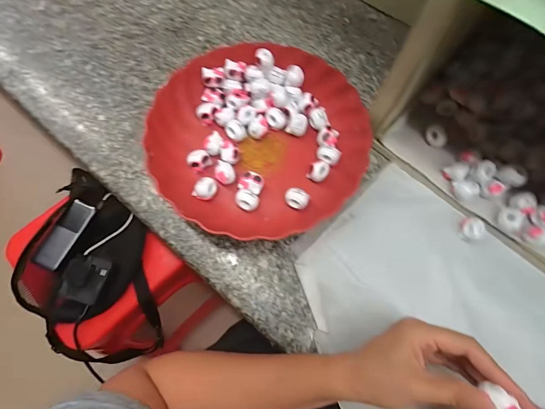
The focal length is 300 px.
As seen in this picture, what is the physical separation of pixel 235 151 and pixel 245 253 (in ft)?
0.385

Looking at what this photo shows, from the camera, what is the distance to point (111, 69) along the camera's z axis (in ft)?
1.368

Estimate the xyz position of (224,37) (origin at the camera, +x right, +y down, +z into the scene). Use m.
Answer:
(-0.070, -0.243, 0.441)

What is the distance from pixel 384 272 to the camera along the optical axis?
1.065 ft

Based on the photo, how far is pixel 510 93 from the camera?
34.9 centimetres

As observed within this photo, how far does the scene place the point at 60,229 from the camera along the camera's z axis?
0.560m

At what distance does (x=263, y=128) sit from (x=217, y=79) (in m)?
0.082

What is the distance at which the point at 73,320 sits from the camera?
54.1 cm

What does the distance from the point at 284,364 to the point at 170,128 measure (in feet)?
0.912

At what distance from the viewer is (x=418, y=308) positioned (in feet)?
1.016

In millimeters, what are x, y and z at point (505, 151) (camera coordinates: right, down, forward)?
(254, -57, 328)

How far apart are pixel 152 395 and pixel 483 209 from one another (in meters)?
0.385

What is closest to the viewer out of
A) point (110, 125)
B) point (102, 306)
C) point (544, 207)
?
point (544, 207)

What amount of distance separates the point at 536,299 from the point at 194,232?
1.242ft

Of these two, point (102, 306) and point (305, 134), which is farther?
point (102, 306)

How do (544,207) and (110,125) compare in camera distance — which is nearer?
(544,207)

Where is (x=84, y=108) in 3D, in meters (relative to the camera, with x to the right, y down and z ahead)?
(-0.245, -0.125, 0.394)

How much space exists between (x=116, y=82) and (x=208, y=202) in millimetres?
225

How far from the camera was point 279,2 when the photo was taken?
1.515 ft

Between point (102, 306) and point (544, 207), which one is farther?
point (102, 306)

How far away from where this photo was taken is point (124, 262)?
0.572 metres

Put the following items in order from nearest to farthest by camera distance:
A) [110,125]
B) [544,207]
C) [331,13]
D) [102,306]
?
[544,207] → [110,125] → [331,13] → [102,306]

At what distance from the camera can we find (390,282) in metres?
0.321
